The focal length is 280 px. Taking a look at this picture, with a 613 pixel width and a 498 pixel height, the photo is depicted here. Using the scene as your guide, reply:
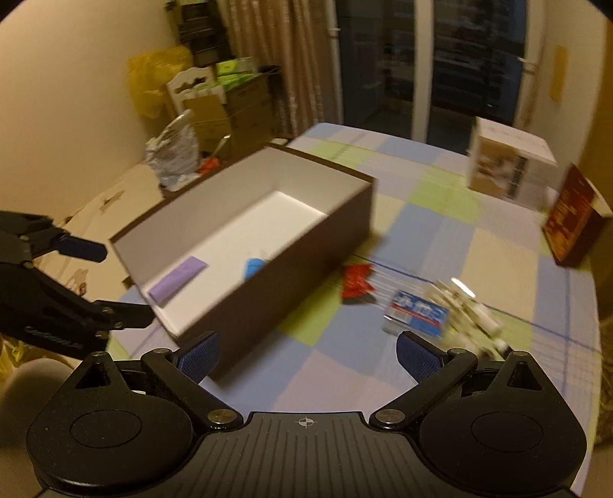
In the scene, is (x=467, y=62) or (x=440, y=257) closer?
(x=440, y=257)

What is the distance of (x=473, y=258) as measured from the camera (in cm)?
42.7

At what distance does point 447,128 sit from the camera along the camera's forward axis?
2160 mm

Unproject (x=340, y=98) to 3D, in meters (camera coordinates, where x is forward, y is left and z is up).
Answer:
(1.755, -0.252, 1.166)

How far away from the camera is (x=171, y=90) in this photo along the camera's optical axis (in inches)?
46.41

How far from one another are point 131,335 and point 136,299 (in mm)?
73

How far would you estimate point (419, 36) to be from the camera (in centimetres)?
113.3

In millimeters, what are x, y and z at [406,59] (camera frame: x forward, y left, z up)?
(2320, -1090, 2184)

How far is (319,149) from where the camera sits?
705mm

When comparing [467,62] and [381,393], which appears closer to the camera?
[381,393]

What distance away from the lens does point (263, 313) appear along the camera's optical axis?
13.63 inches

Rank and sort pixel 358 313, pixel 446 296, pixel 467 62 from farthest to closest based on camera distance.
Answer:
1. pixel 467 62
2. pixel 358 313
3. pixel 446 296

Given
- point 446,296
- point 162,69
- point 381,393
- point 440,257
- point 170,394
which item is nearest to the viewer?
point 170,394

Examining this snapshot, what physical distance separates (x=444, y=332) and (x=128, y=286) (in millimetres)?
743

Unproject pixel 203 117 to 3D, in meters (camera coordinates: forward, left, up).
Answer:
(1.153, 0.470, 0.689)

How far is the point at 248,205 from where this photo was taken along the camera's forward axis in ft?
1.867

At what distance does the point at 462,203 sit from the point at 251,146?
1133 millimetres

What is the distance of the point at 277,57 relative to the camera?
1.534 m

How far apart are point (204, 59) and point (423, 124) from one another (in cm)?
152.0

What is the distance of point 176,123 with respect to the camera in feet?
3.401

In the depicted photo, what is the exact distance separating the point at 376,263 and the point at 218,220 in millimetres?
301

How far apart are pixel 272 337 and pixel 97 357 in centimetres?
31.3

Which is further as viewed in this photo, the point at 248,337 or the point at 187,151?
the point at 187,151
